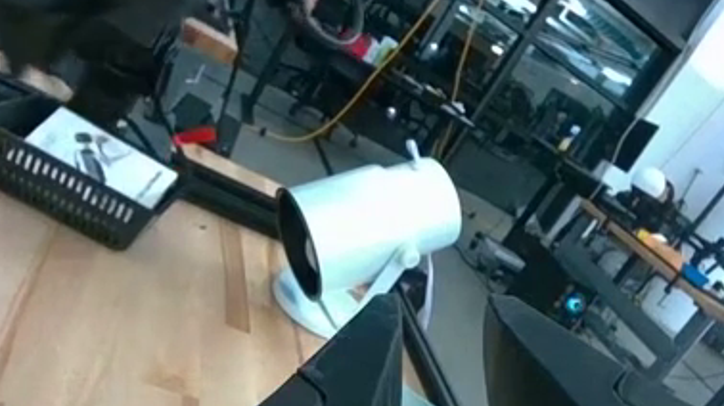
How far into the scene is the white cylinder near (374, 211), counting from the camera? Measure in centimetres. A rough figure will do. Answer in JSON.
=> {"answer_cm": 55}
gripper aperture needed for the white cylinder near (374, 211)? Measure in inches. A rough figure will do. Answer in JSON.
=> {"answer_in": 4}
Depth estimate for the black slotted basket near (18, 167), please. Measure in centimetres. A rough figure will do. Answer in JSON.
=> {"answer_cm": 47}
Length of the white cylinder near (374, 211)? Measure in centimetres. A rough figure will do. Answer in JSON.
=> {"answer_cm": 17}
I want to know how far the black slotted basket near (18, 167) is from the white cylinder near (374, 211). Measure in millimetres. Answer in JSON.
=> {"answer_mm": 281}
